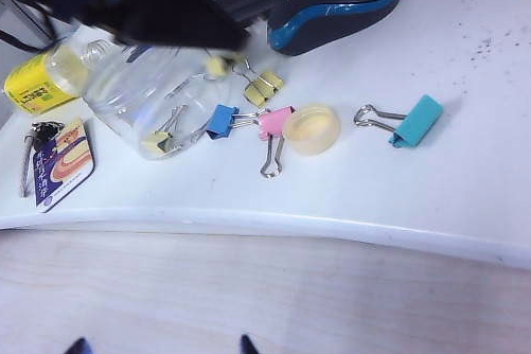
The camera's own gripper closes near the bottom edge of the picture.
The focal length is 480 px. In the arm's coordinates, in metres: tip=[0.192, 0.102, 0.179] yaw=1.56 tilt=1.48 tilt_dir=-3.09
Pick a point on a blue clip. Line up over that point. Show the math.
Blue clip: pixel (219, 127)
Spot straight below the gripper: below the picture
Offset right in the picture ≈ -0.054 m
Offset up in the picture ≈ 0.233 m
Picture right, in the arm's axes = (cos(yaw), sin(yaw)) = (cos(1.56), sin(1.56)) = (0.011, 1.000)
Picture up, in the arm's axes = (-sin(yaw), cos(yaw)) = (-1.000, 0.011)
Move = offset right × picture right + offset up × picture up = -0.054 × (0.011, 1.000) + 0.233 × (-1.000, 0.011) = (-0.234, -0.051) m
New position = tip + move = (0.192, 0.102) + (-0.234, -0.051) = (-0.042, 0.051) m
Length of the move = √((-0.234)² + (-0.051)²) = 0.239 m
Lined up before moving (within 0.02 m)? 0.239 ≥ 0.02, so no
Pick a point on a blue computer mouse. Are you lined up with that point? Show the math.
Blue computer mouse: pixel (337, 2)
Spot straight below the gripper: below the picture
Offset right in the picture ≈ 0.055 m
Offset up in the picture ≈ 0.265 m
Picture right, in the arm's axes = (cos(yaw), sin(yaw)) = (cos(1.56), sin(1.56)) = (0.011, 1.000)
Picture up, in the arm's axes = (-sin(yaw), cos(yaw)) = (-1.000, 0.011)
Move = offset right × picture right + offset up × picture up = 0.055 × (0.011, 1.000) + 0.265 × (-1.000, 0.011) = (-0.264, 0.058) m
New position = tip + move = (0.192, 0.102) + (-0.264, 0.058) = (-0.072, 0.160) m
Length of the move = √((-0.264)² + 0.058²) = 0.270 m
Lined up (within 0.02 m)? 0.270 ≥ 0.02, so no
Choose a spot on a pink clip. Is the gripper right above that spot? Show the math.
Pink clip: pixel (271, 122)
Spot straight below the gripper: below the picture
Offset right in the picture ≈ -0.013 m
Offset up in the picture ≈ 0.208 m
Picture right, in the arm's axes = (cos(yaw), sin(yaw)) = (cos(1.56), sin(1.56)) = (0.011, 1.000)
Picture up, in the arm's axes = (-sin(yaw), cos(yaw)) = (-1.000, 0.011)
Move = offset right × picture right + offset up × picture up = -0.013 × (0.011, 1.000) + 0.208 × (-1.000, 0.011) = (-0.208, -0.011) m
New position = tip + move = (0.192, 0.102) + (-0.208, -0.011) = (-0.016, 0.091) m
Length of the move = √((-0.208)² + (-0.011)²) = 0.208 m
Lined up (within 0.02 m)? 0.208 ≥ 0.02, so no
